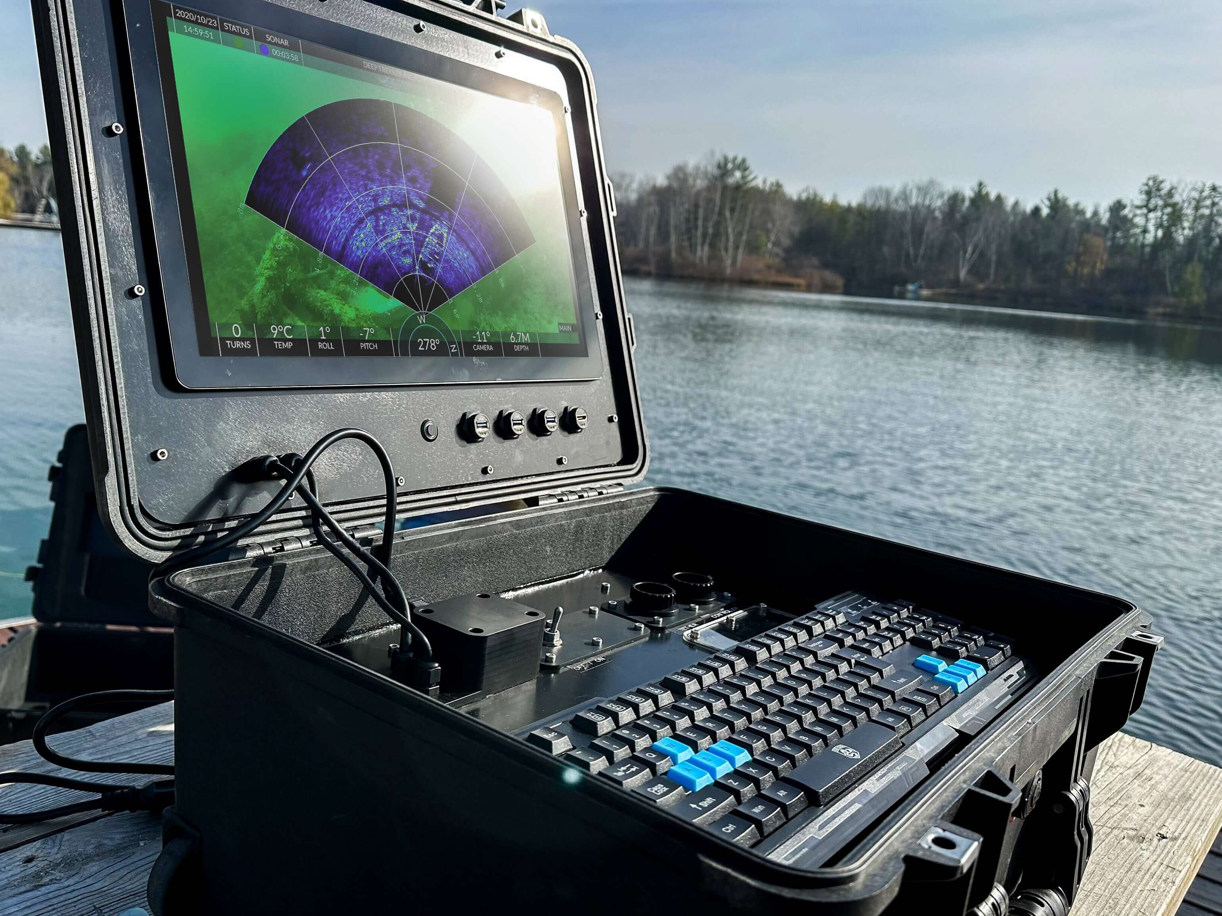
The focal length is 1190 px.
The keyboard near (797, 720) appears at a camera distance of sixty-three centimetres.
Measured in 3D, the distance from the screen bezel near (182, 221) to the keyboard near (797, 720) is forty-nine centimetres.
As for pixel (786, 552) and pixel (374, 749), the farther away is pixel (786, 552).
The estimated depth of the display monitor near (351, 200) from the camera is eighty-seven centimetres.
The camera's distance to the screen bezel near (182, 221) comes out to seventy-six centimetres.
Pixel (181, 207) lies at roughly seventy-six centimetres from the camera.
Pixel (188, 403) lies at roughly seventy-five centimetres from the camera.
